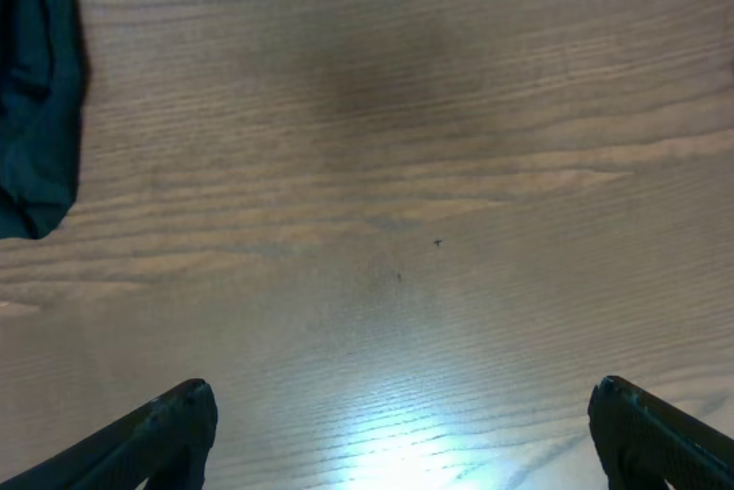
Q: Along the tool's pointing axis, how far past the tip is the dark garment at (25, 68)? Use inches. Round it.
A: 10 inches
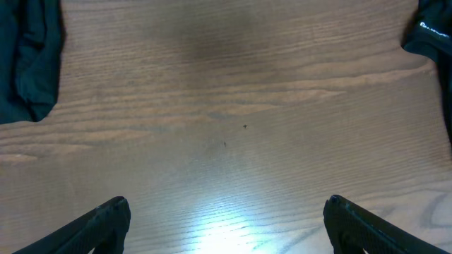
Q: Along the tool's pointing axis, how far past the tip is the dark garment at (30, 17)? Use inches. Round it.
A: 10 inches
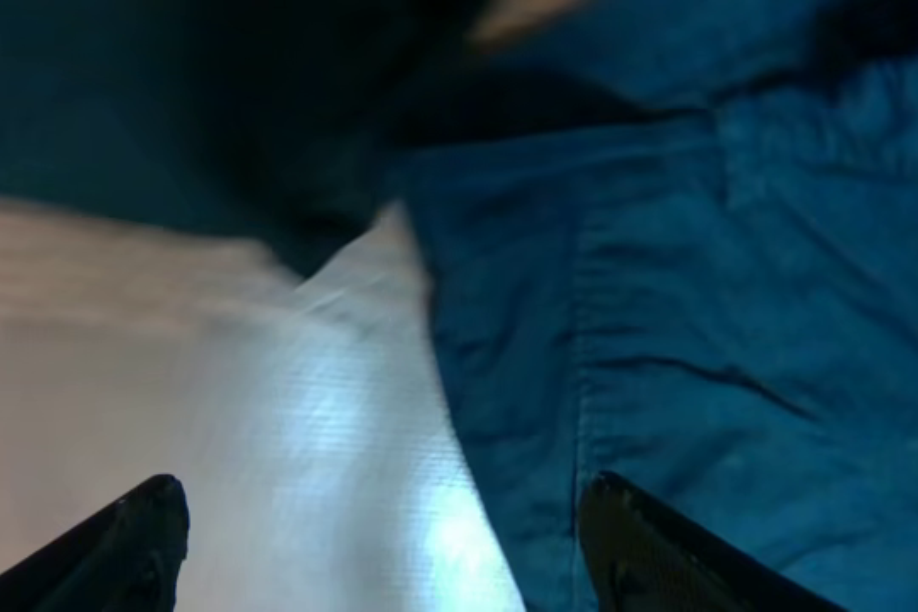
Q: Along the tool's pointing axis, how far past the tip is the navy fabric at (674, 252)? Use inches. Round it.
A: 5 inches
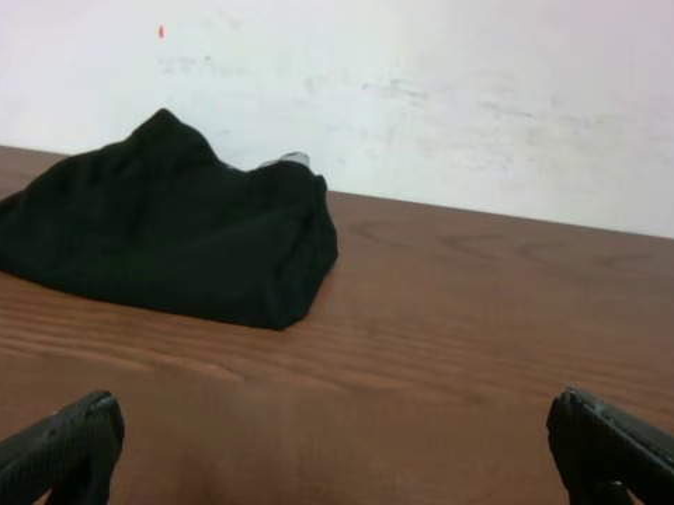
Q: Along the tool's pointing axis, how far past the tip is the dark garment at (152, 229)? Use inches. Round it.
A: 12 inches
